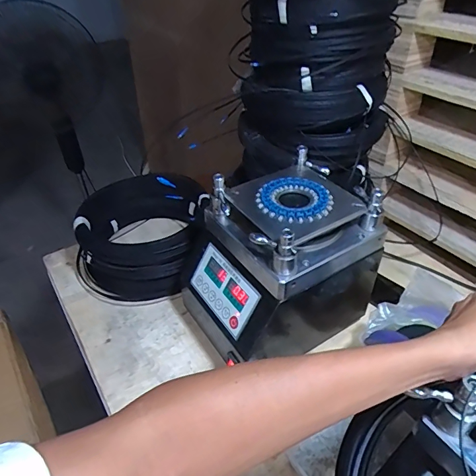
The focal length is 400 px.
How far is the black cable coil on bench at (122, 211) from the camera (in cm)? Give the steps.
Edge pixels: (73, 223), (201, 223)
Physical size ≈ 28.8 cm
Apparent size = 201 − 73 = 128 px
Distance from the camera = focal length × physical size ÷ apparent size = 400 × 28.8 ÷ 128 = 90.0 cm
